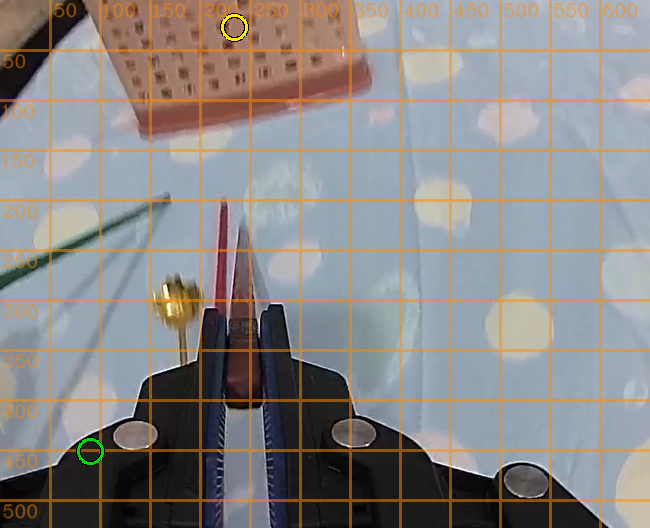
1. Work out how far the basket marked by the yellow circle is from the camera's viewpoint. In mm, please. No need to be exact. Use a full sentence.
The basket marked by the yellow circle has a depth from the camera of 349 millimeters.
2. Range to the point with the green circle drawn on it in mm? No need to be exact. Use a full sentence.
Looking through the camera, the point with the green circle drawn on it is about 68 millimeters away.
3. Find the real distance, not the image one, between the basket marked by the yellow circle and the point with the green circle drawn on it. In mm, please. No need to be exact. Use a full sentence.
Measured in 3D, the distance from the basket marked by the yellow circle to the point with the green circle drawn on it is 338 millimeters.
